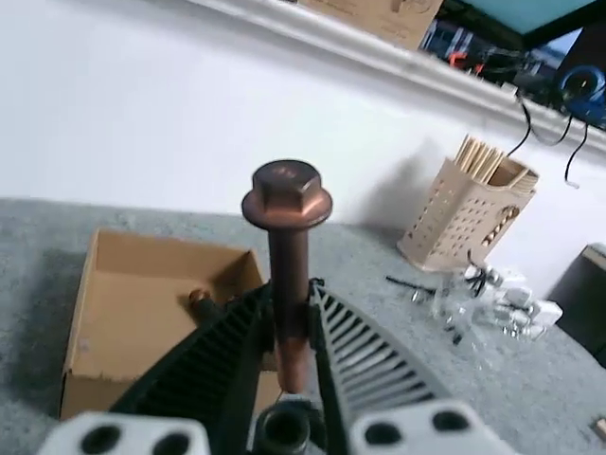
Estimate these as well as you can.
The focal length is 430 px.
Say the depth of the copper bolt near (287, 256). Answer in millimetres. 114 mm.
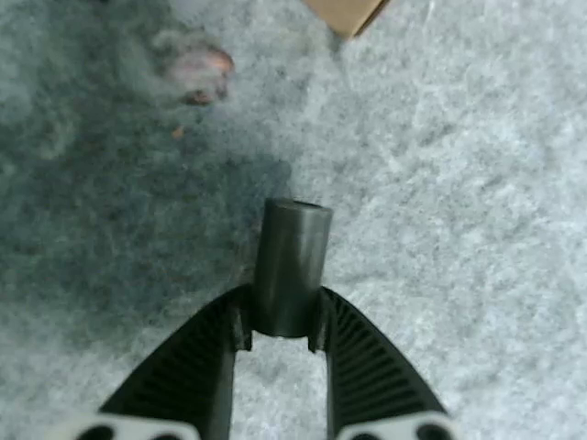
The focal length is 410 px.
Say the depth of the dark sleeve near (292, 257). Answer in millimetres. 111 mm.
